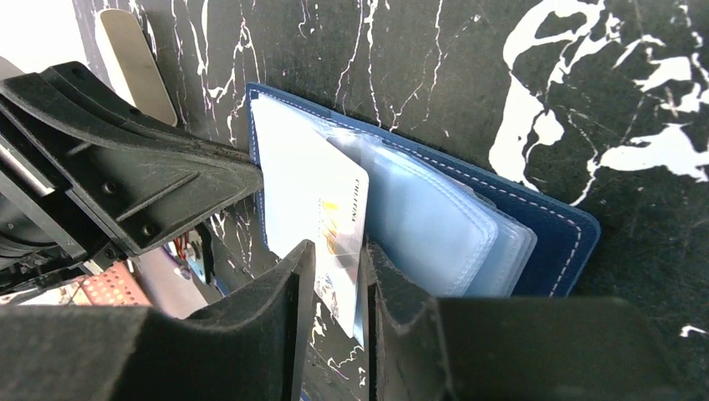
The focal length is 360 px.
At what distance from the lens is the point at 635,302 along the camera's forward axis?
9.1 cm

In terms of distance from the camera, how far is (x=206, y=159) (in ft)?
0.62

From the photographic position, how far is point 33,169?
0.549 ft

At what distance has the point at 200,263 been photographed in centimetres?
35.9

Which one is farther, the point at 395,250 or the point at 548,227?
the point at 395,250

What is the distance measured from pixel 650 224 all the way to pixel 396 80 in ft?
0.27

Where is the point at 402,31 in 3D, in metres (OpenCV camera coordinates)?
(0.015, -0.056, 0.117)

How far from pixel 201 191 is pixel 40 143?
0.07 m

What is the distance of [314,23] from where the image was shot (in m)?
0.15

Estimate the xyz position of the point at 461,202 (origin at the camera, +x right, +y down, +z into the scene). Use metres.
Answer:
(0.032, 0.000, 0.109)

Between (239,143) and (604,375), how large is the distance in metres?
0.22

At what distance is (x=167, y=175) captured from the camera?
7.61 inches

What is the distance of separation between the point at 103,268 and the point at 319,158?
0.13m

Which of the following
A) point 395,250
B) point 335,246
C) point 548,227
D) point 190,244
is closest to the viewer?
point 548,227

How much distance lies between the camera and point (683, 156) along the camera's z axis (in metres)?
0.08

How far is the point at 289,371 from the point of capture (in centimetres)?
10.5

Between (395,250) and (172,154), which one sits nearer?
(395,250)

